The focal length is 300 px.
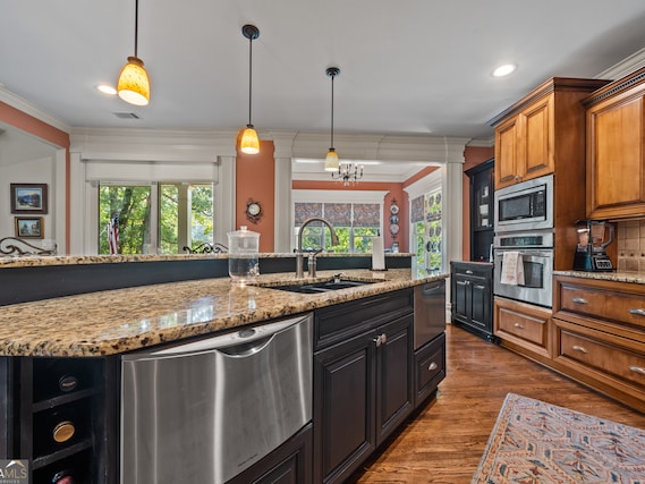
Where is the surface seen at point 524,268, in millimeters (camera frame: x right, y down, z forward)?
(1847, 238, 2819)

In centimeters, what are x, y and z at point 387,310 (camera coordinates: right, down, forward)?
(33, 35, 157)

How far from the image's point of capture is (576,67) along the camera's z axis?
8.71ft

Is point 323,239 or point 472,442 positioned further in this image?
point 323,239

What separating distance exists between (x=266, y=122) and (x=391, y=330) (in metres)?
3.18

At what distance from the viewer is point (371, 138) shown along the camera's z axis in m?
4.29

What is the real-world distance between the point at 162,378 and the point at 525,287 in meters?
3.04

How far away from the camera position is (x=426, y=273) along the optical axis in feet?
7.33

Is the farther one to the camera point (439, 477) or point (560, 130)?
point (560, 130)

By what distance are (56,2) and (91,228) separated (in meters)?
3.01

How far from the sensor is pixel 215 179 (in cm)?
423

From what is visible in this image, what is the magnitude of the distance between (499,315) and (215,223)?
3.61m

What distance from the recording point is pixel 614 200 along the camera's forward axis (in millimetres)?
2324

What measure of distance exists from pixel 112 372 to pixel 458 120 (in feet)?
13.6

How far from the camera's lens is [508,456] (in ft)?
5.19

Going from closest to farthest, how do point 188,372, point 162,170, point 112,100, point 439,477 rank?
point 188,372
point 439,477
point 112,100
point 162,170

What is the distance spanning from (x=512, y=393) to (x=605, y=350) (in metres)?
0.68

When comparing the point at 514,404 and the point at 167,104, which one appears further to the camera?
the point at 167,104

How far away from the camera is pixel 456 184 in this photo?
4.39m

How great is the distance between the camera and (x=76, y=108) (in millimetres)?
3422

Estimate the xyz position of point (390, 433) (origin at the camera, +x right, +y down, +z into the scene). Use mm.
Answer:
(358, 1013, 1618)

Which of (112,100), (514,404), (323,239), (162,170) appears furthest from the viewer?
(323,239)

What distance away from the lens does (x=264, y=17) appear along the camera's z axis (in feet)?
6.70
